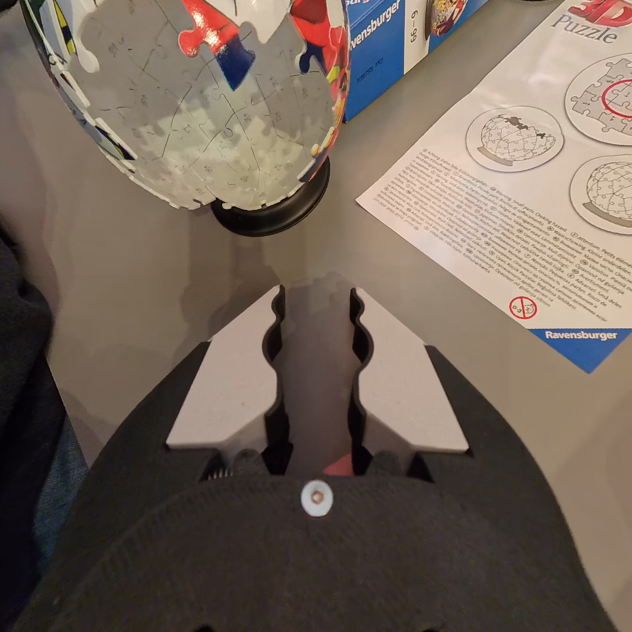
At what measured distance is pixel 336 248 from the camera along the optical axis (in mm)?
165

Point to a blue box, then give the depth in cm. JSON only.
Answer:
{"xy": [383, 57], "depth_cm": 16.7}

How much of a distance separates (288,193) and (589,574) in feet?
0.69

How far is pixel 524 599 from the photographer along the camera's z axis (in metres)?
0.04

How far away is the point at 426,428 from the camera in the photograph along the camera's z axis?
0.218 ft

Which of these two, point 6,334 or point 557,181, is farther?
point 6,334

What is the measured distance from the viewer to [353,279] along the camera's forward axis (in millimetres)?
157

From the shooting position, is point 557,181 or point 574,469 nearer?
point 574,469

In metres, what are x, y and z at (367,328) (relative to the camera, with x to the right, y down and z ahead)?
(0.020, 0.005, 0.101)

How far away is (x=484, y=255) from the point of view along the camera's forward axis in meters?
0.14

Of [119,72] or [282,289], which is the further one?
[282,289]

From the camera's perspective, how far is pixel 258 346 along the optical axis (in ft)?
0.30

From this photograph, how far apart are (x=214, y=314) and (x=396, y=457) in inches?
5.66

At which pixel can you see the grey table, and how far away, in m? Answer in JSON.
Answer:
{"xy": [143, 273], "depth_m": 0.194}

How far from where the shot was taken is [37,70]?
12.35 inches

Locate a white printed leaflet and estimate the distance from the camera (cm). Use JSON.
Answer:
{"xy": [533, 191], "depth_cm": 14.7}

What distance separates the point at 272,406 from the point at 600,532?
0.468ft

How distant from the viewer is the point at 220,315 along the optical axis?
0.560 ft

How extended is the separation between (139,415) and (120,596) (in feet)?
0.12

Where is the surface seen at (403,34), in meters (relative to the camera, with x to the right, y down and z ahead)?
(0.054, -0.174, 0.163)
